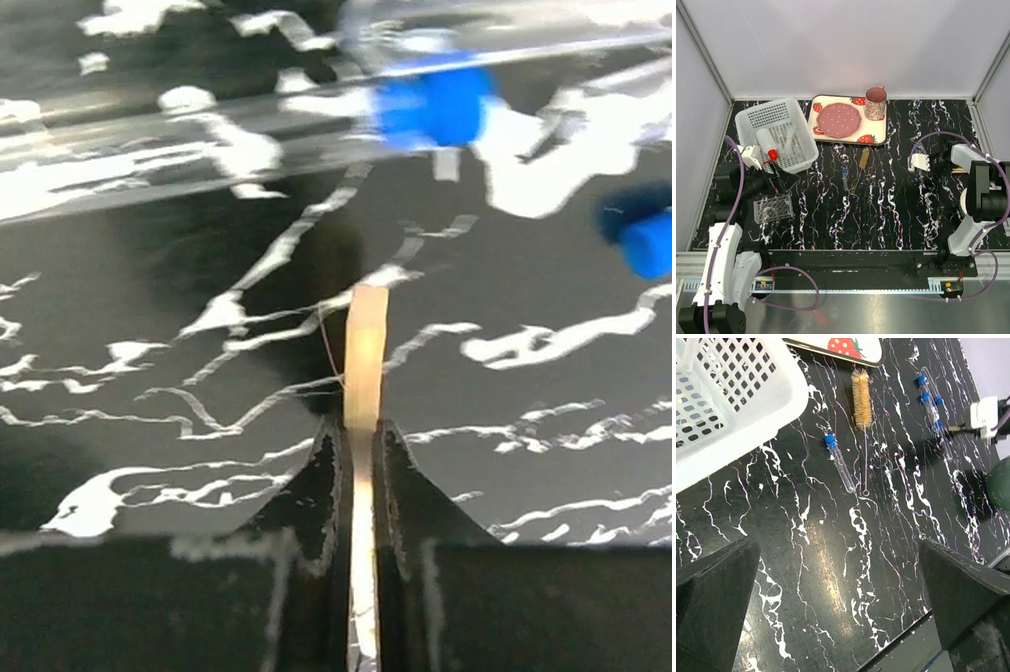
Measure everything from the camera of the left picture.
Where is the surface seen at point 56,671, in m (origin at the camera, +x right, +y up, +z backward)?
(-0.014, -0.016, -0.030)

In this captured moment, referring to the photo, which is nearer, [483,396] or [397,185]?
[397,185]

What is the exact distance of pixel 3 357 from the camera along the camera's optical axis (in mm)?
120

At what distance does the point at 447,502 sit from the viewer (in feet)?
0.296

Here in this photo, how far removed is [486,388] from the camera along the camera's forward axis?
160 mm

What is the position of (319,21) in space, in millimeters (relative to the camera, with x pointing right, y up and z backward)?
(-2, 48, -92)

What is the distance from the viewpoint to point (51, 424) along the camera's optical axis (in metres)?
0.134

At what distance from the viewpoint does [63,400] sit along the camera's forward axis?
130 mm

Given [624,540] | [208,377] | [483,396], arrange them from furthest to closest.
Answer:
[624,540] > [483,396] > [208,377]

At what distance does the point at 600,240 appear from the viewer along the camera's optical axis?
135 millimetres

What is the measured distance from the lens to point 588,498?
0.216 metres

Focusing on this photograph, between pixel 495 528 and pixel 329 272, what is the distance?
0.136 m

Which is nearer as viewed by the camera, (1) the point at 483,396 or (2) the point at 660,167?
(2) the point at 660,167

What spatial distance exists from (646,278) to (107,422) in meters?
0.125

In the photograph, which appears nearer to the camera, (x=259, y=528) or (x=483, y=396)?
(x=259, y=528)

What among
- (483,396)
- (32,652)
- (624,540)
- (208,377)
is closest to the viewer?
(32,652)

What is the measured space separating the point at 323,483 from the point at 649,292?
0.339 ft

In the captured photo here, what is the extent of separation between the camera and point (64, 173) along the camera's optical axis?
0.099 meters

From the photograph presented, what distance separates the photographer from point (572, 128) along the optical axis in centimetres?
11.3

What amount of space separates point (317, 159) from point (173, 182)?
0.98 inches

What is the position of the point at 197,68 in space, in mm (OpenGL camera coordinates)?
(-21, 40, -93)

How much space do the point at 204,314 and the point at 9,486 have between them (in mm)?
66

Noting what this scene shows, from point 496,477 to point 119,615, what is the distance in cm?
17.5
